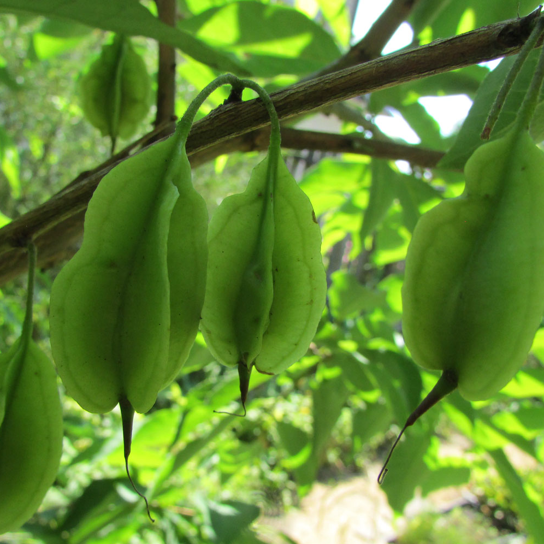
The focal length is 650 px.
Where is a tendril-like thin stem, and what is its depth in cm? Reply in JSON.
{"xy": [512, 78], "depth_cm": 8.4}
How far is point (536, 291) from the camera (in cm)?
7.9
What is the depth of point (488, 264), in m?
0.08
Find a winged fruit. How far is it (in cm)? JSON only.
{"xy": [131, 284], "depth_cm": 8.7}
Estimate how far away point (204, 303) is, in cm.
9.3
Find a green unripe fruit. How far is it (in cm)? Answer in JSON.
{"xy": [481, 275], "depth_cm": 8.2}
